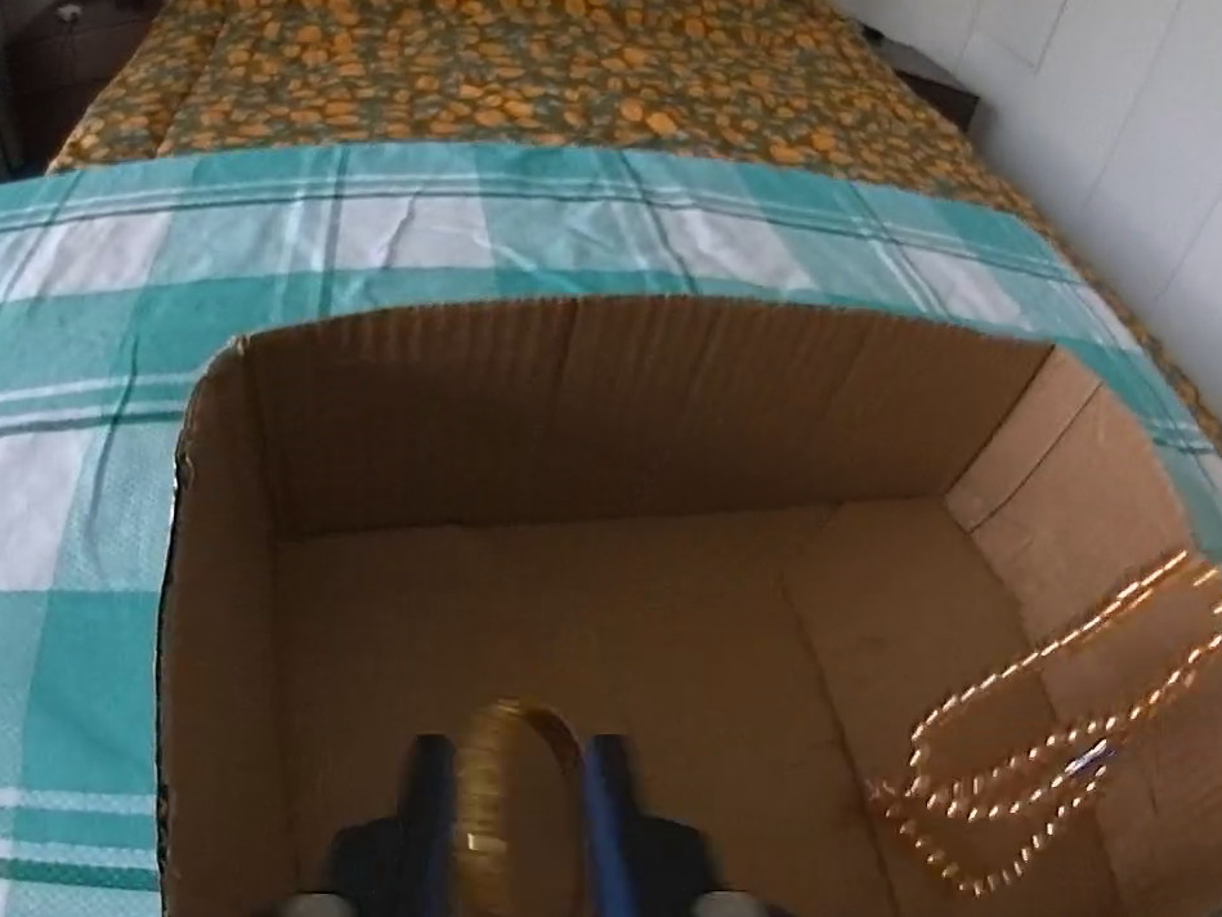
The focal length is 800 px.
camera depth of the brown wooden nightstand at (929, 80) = 1795 millimetres
